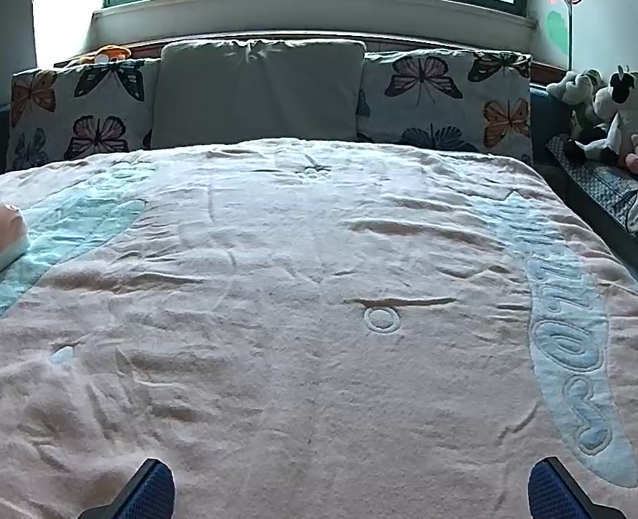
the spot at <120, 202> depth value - 48 centimetres
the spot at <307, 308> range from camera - 31 centimetres
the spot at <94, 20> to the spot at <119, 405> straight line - 212 centimetres
